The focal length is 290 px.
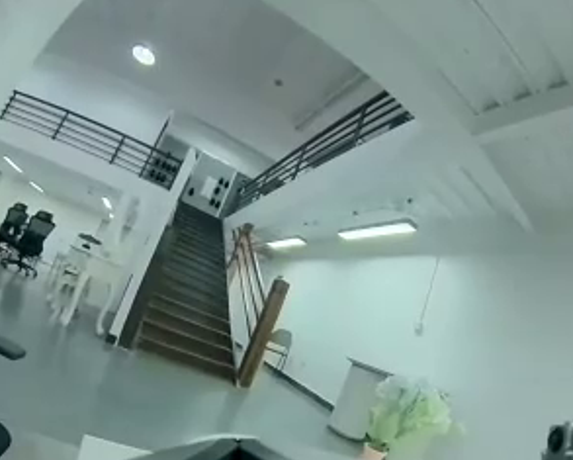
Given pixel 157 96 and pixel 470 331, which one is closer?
pixel 470 331

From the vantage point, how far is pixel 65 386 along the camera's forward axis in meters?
1.234

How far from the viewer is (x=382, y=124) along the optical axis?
3167 mm

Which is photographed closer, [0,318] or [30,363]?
[30,363]

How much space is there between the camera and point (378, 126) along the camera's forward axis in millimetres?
3234

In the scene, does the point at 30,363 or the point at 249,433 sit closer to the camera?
the point at 30,363

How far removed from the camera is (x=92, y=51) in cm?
523.6

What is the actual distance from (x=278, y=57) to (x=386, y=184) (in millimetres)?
3832

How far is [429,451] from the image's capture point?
83.39 inches

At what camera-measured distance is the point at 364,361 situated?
3.220 meters

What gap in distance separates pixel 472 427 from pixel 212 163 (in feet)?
23.778

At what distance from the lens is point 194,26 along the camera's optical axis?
4908mm

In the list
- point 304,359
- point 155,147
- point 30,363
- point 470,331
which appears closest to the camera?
point 30,363

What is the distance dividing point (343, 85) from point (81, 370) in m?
6.119

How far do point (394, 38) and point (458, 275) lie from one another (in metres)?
2.298

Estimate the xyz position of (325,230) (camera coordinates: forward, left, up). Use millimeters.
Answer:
(4658, -607, 6)

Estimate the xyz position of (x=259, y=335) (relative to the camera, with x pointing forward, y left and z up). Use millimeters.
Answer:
(2957, 270, -1107)

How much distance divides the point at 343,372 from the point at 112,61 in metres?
7.459

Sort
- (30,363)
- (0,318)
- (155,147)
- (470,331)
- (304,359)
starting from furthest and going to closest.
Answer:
1. (155,147)
2. (304,359)
3. (470,331)
4. (0,318)
5. (30,363)

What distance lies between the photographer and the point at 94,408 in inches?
46.48

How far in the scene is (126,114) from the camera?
5.906 metres

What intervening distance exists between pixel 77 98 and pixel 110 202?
2.389 m

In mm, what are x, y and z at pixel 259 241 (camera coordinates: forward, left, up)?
(5315, 484, -204)
